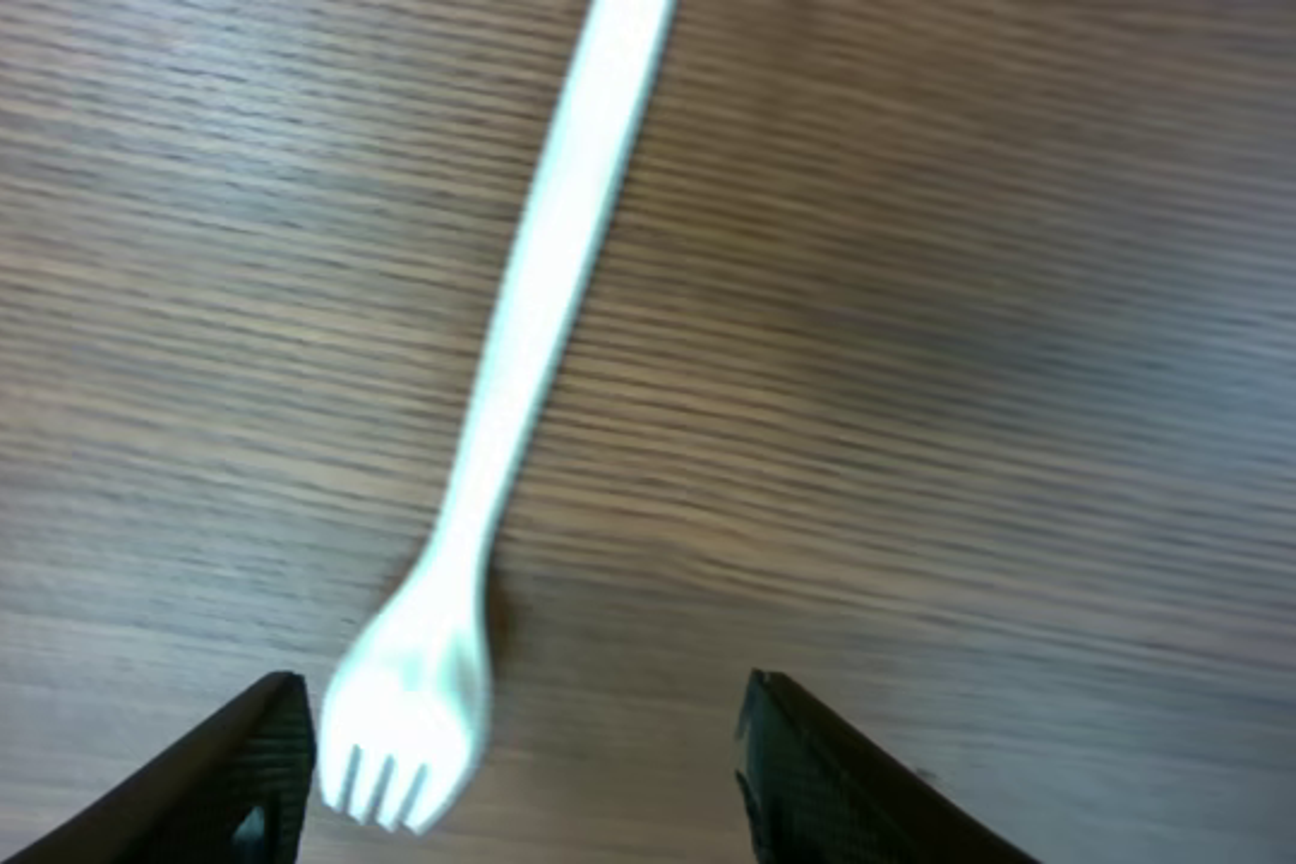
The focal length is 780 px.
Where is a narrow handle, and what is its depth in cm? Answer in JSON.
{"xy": [594, 128], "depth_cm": 11.7}
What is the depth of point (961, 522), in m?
0.137
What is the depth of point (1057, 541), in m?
0.137
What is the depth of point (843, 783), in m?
0.067
